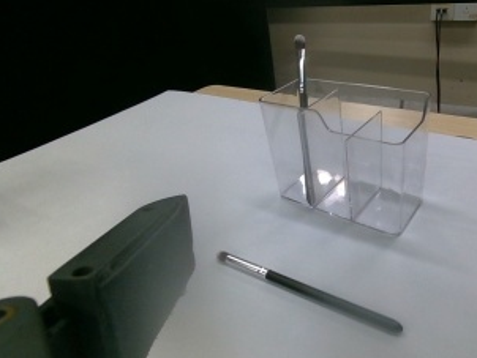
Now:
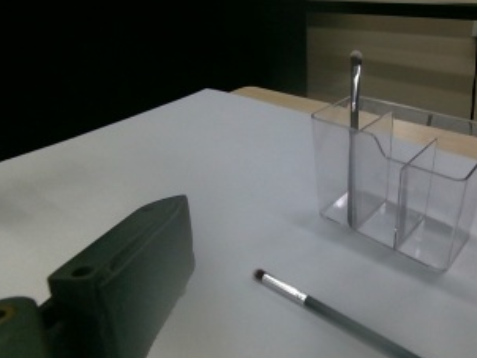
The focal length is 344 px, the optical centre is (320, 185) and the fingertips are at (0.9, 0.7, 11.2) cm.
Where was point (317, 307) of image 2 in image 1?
[278, 279]
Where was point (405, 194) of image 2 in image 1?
[352, 166]
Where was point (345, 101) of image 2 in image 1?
[293, 84]
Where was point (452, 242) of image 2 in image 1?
[401, 206]
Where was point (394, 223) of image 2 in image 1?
[348, 195]
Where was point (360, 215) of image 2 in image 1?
[318, 193]
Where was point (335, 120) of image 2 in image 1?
[284, 102]
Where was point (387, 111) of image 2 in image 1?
[333, 89]
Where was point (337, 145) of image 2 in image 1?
[288, 127]
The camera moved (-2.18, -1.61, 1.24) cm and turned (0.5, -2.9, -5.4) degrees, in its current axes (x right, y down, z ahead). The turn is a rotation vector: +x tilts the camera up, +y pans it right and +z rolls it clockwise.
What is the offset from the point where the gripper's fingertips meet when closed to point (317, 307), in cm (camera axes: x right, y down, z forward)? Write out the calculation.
Same point in image 1: (278, 279)
Lens distortion: small
Without the rotation = (278, 279) rotated by (-0.5, 2.9, 5.4) degrees = (287, 278)
Shift in x = 287 - 317 = -30 px
Pixels from centre = 287 - 320 = -33 px
Depth = (focal length · move right - pixels from centre · move ahead) / shift = (344 · (-2.18) - (-33) · 1.24) / (-30) = (-749.92 - (-40.92)) / (-30) = -709 / (-30) = 23.6 cm
Right of the camera = (x - centre x) · depth / focal length = (317 - 320) · 23.6 / 344 = -0.2 cm
Down from the camera = (y - centre y) · depth / focal length = (307 - 185) · 23.6 / 344 = 8.4 cm
Offset = (right, down, depth) - fingertips = (-0.2, 8.4, 23.6) - (0.9, 0.7, 11.2) = (-1.1, 7.7, 12.4) cm
Between the fingers? no
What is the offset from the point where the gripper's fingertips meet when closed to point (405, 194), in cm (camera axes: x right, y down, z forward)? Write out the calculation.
Same point in image 1: (352, 166)
Lens distortion: small
Without the rotation = (352, 166) rotated by (-0.5, 2.9, 5.4) degrees = (371, 173)
Shift in x = 371 - 405 = -34 px
Pixels from centre = 371 - 320 = 51 px
Depth = (focal length · move right - pixels from centre · move ahead) / shift = (344 · (-2.18) - 51 · 1.24) / (-34) = (-749.92 - 63.24) / (-34) = -813.16 / (-34) = 23.9 cm
Right of the camera = (x - centre x) · depth / focal length = (405 - 320) · 23.9 / 344 = 5.9 cm
Down from the camera = (y - centre y) · depth / focal length = (194 - 185) · 23.9 / 344 = 0.6 cm
Offset = (right, down, depth) - fingertips = (5.9, 0.6, 23.9) - (0.9, 0.7, 11.2) = (5.0, -0.1, 12.7) cm
Between the fingers? no
